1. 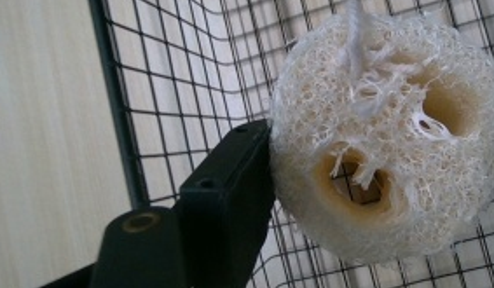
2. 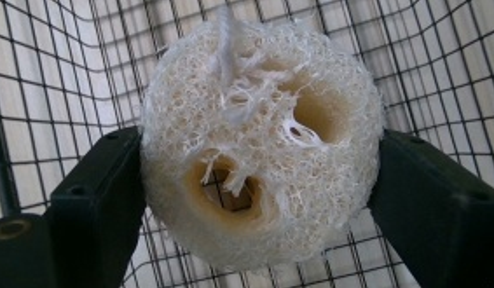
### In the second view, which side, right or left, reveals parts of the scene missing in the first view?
right

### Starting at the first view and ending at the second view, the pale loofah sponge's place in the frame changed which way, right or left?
left

